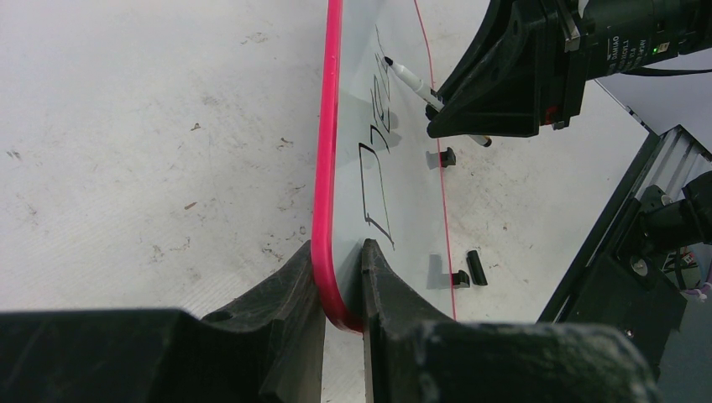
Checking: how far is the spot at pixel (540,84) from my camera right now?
8.6 in
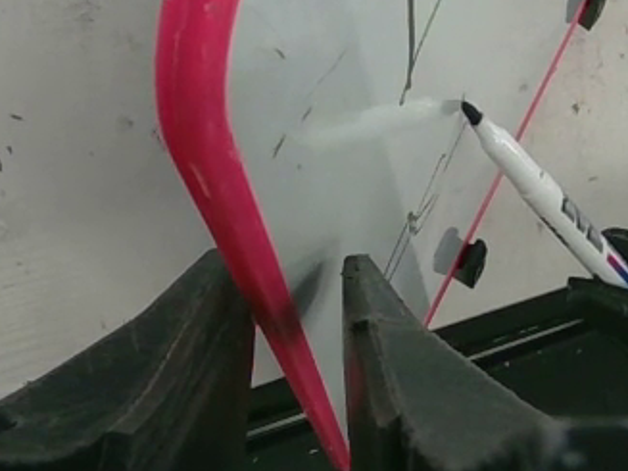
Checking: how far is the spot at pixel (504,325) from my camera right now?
17.2 in
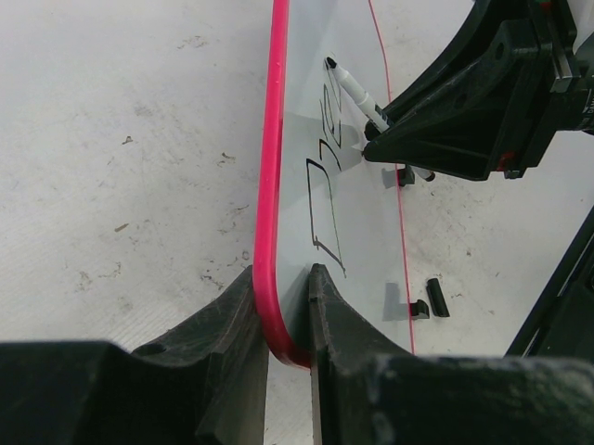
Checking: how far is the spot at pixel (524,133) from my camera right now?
8.6 in
